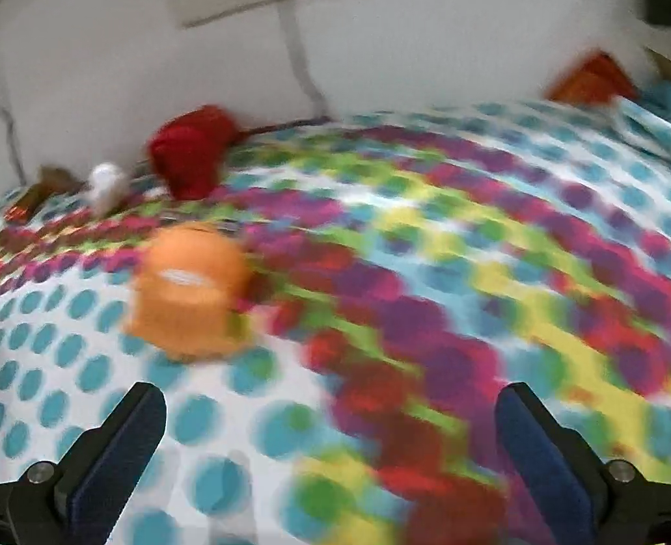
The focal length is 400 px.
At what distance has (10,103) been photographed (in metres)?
0.314

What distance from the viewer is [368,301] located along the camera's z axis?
18.7 cm

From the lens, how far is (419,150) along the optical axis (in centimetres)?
27.2

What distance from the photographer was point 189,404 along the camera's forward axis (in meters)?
0.164

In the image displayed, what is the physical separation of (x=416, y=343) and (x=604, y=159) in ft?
0.660

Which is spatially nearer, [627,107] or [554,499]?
[554,499]

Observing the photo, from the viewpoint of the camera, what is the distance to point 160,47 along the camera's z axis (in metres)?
0.289

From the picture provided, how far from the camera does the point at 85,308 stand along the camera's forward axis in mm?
226

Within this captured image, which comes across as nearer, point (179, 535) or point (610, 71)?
point (179, 535)

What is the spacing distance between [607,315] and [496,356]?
59 mm

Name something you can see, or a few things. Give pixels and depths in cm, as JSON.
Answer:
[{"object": "orange toy", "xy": [189, 299], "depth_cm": 15.2}, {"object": "tablecloth", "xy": [462, 351], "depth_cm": 15.8}]

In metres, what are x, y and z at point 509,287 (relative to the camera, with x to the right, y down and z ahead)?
(0.081, 0.007, 0.175)

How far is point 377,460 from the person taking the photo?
0.436ft

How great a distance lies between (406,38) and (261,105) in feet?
0.457

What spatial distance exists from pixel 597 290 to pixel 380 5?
0.839 ft

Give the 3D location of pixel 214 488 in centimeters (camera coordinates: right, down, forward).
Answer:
(-4.7, 8.4, 13.4)

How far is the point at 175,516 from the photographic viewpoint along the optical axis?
0.127 metres

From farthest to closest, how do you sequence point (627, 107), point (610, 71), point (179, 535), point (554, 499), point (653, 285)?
1. point (610, 71)
2. point (627, 107)
3. point (653, 285)
4. point (179, 535)
5. point (554, 499)
